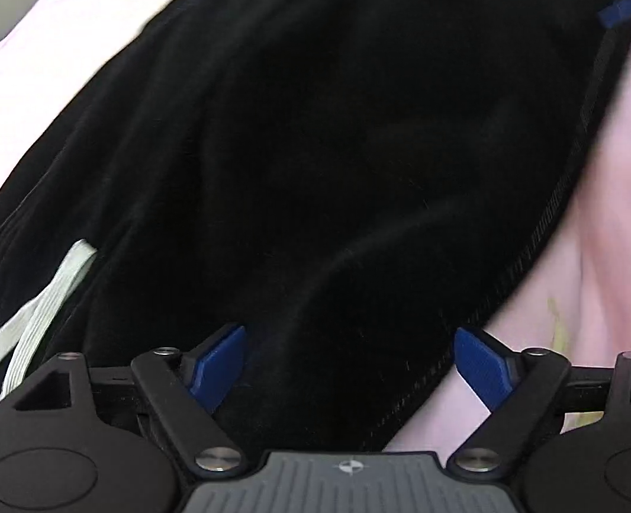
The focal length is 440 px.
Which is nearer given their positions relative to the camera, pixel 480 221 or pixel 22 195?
pixel 480 221

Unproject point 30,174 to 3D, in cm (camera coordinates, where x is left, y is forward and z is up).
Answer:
(29.1, 37.7, 7.7)

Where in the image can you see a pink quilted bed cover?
(626, 208)

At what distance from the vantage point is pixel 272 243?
0.242 meters

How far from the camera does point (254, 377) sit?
0.187m

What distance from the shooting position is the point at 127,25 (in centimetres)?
49.2

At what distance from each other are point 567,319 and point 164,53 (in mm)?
440

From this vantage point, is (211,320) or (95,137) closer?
(211,320)

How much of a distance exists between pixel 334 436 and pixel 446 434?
0.049 m

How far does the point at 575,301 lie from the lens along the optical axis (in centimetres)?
19.0

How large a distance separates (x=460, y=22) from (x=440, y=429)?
0.254 meters

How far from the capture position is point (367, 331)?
7.61 inches

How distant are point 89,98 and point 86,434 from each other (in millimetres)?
453

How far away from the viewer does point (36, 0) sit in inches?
33.14

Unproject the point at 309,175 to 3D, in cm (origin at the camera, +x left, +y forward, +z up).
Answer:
(0.4, 25.4, 4.7)

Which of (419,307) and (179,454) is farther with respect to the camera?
(419,307)

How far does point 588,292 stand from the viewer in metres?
0.190

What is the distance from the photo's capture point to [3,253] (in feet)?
1.044
